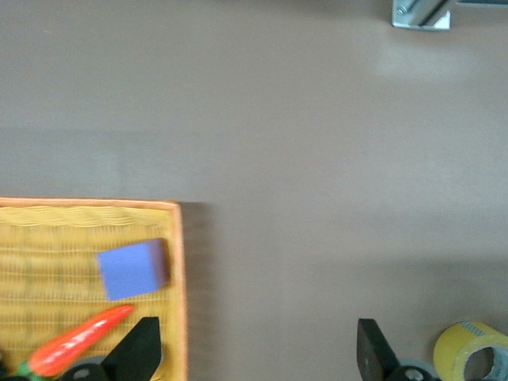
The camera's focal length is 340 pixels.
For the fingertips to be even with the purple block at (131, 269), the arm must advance 9.2 inches.
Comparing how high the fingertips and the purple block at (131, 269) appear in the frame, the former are lower.
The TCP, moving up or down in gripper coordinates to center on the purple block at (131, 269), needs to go 1.1 inches down.
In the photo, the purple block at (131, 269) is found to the left of the gripper.
